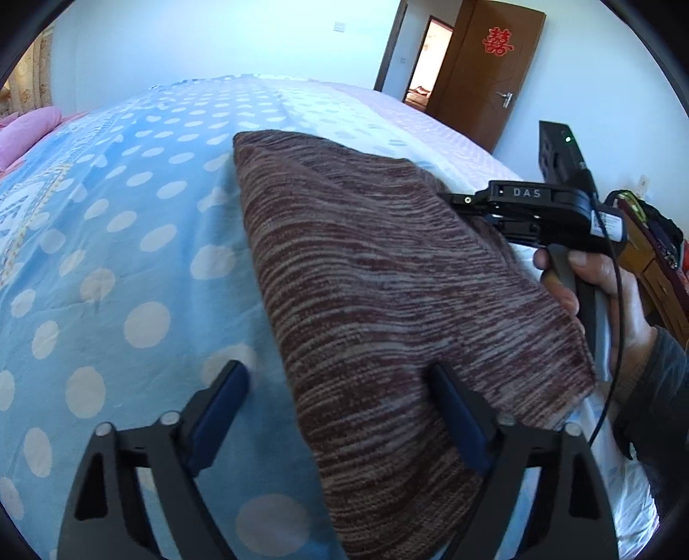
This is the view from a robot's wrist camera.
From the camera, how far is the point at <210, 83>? It's roughly 60.8 centimeters from the lens.
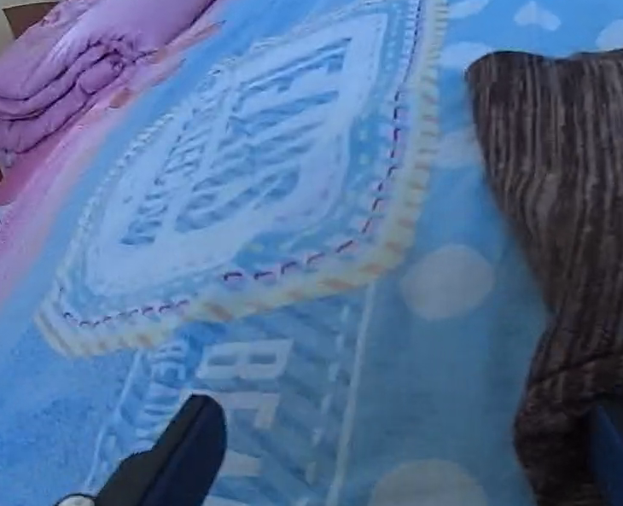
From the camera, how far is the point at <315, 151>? It's roughly 26.3 centimeters from the lens.
